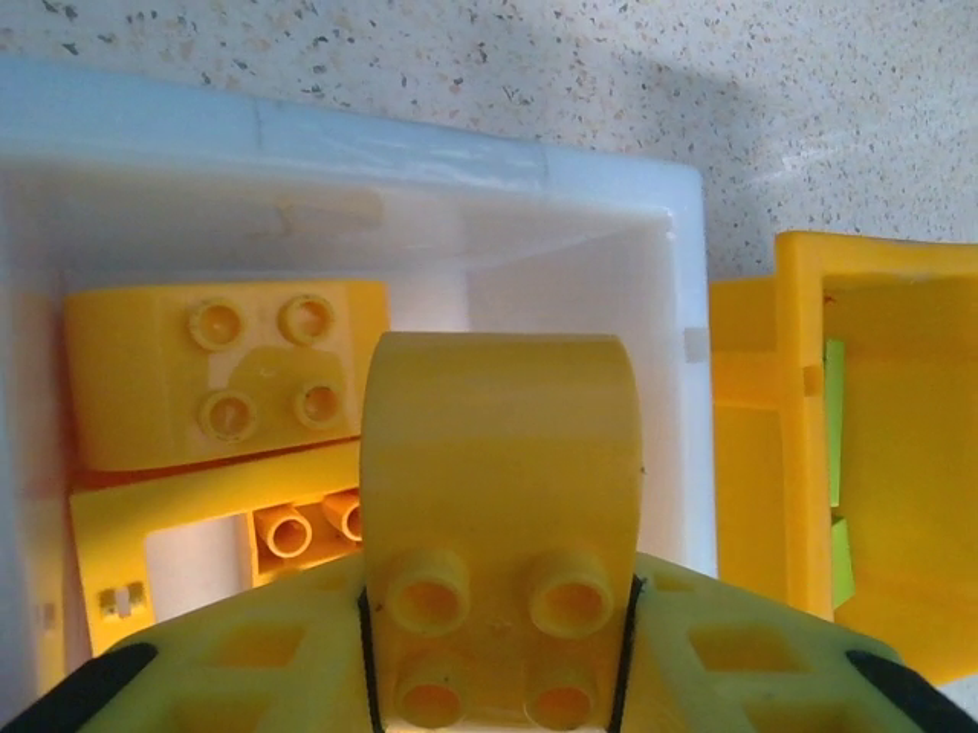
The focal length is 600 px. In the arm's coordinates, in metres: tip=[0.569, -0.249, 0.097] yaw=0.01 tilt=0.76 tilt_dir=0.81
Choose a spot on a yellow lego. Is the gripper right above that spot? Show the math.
Yellow lego: at (497, 458)
Where the gripper would land: (497, 584)
Error right in the image ≈ -0.015 m
Error up in the image ≈ 0.023 m
Image right, in the arm's axes = (cos(yaw), sin(yaw)) = (cos(0.01), sin(0.01)) = (1.000, 0.010)
Image up, in the arm's axes = (-sin(yaw), cos(yaw)) = (-0.010, 1.000)
Move = error right * image right + error up * image up = -0.015 * (1.000, 0.010) + 0.023 * (-0.010, 1.000) = (-0.015, 0.023) m
New position = tip + move = (0.569, -0.249) + (-0.015, 0.023) = (0.554, -0.226) m
Distance to move = sqrt((-0.015)^2 + 0.023^2) = 0.027 m
Lined up (within 0.02 m)? 0.027 >= 0.02, so no
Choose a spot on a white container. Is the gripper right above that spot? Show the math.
White container: at (382, 153)
Where the gripper would land: (497, 584)
Error right in the image ≈ -0.020 m
Error up in the image ≈ 0.064 m
Image right, in the arm's axes = (cos(yaw), sin(yaw)) = (cos(0.01), sin(0.01)) = (1.000, 0.010)
Image up, in the arm's axes = (-sin(yaw), cos(yaw)) = (-0.010, 1.000)
Move = error right * image right + error up * image up = -0.020 * (1.000, 0.010) + 0.064 * (-0.010, 1.000) = (-0.021, 0.064) m
New position = tip + move = (0.569, -0.249) + (-0.021, 0.064) = (0.548, -0.185) m
Distance to move = sqrt((-0.021)^2 + 0.064^2) = 0.067 m
Lined up (within 0.02 m)? 0.067 >= 0.02, so no
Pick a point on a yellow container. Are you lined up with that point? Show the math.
Yellow container: at (795, 397)
Where the gripper would land: (497, 584)
Error right in the image ≈ 0.082 m
Error up in the image ≈ 0.029 m
Image right, in the arm's axes = (cos(yaw), sin(yaw)) = (cos(0.01), sin(0.01)) = (1.000, 0.010)
Image up, in the arm's axes = (-sin(yaw), cos(yaw)) = (-0.010, 1.000)
Move = error right * image right + error up * image up = 0.082 * (1.000, 0.010) + 0.029 * (-0.010, 1.000) = (0.082, 0.030) m
New position = tip + move = (0.569, -0.249) + (0.082, 0.030) = (0.651, -0.219) m
Distance to move = sqrt(0.082^2 + 0.030^2) = 0.087 m
Lined up (within 0.02 m)? 0.087 >= 0.02, so no
